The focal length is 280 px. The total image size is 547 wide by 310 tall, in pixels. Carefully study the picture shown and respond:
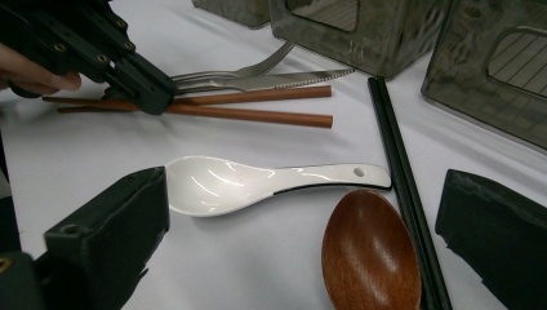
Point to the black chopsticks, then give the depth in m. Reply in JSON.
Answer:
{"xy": [400, 175], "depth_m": 0.162}

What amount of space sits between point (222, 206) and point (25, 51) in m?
0.155

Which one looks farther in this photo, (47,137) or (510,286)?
(47,137)

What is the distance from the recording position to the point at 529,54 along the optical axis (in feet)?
0.740

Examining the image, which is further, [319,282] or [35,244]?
[35,244]

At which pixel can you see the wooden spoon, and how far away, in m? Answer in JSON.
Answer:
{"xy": [372, 255], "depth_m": 0.129}

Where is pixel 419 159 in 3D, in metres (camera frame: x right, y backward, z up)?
(0.090, -0.172, -0.003)

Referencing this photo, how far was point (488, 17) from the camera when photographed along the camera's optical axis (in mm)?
149

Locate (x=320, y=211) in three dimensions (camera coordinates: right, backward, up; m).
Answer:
(0.026, -0.157, -0.031)

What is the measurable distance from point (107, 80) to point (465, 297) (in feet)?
0.772

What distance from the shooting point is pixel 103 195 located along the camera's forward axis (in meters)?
0.069

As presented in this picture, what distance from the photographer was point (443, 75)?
18.5cm

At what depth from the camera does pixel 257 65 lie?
0.866ft

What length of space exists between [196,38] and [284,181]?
0.837 ft

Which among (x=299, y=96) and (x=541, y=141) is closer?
(x=541, y=141)

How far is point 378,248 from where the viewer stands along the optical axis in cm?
13.0

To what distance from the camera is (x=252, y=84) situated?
0.246 metres

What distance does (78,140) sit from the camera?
0.763 ft

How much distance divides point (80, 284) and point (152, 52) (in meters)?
0.326
